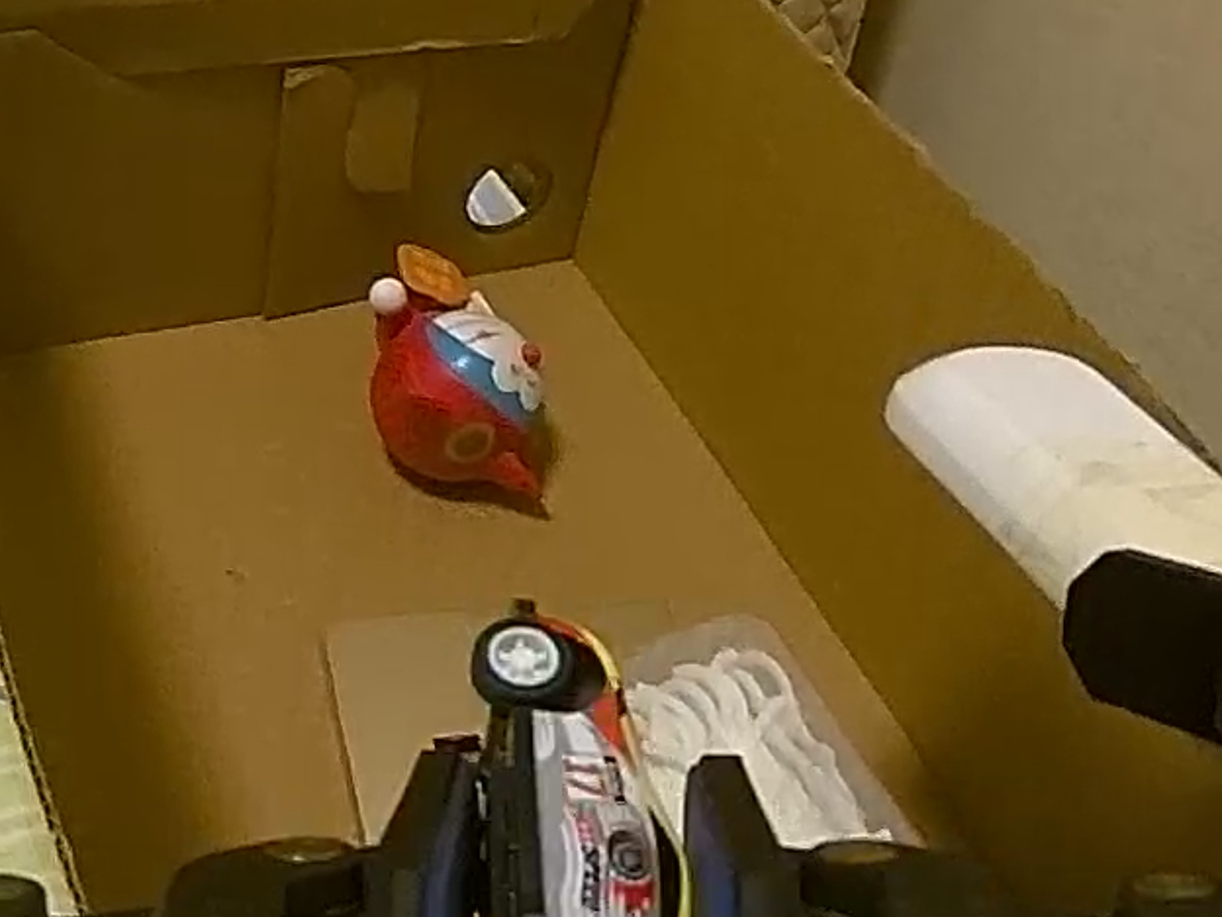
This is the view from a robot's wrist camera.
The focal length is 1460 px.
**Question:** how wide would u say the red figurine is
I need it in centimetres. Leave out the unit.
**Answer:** 4.5

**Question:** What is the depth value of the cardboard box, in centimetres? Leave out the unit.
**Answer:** 35.4

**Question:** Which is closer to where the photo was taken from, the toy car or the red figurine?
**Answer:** toy car

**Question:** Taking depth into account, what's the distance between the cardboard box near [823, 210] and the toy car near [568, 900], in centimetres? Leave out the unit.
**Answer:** 25.3

